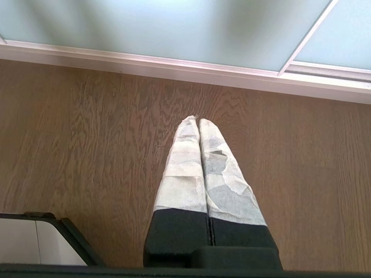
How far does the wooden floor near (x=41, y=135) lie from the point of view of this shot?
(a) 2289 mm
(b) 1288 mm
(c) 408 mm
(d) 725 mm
(d)
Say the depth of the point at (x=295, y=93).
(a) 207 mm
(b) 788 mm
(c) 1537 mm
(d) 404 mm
(b)
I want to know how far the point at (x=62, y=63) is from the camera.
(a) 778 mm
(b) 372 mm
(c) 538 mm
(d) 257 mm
(a)
